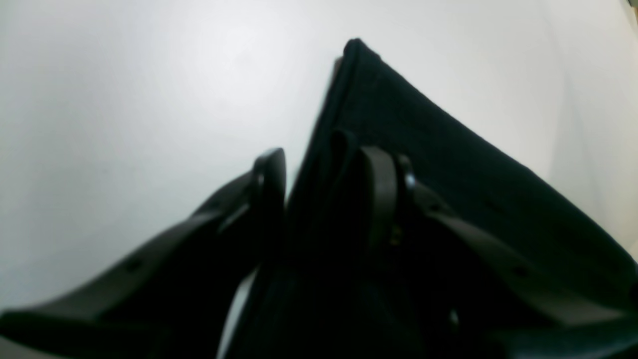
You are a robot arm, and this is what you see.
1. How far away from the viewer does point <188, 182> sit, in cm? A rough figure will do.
14
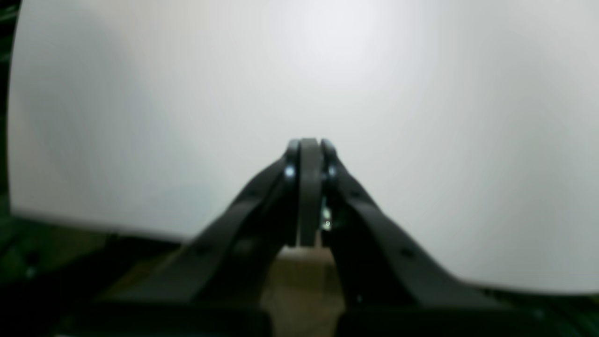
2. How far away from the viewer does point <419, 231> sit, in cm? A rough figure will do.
17
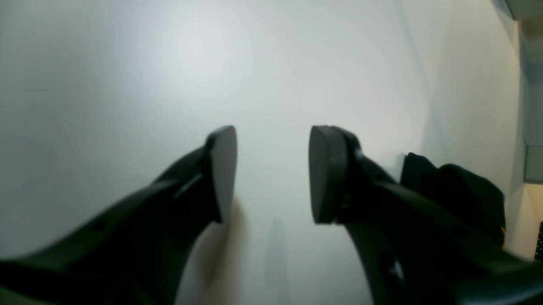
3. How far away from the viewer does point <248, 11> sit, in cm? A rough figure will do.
18
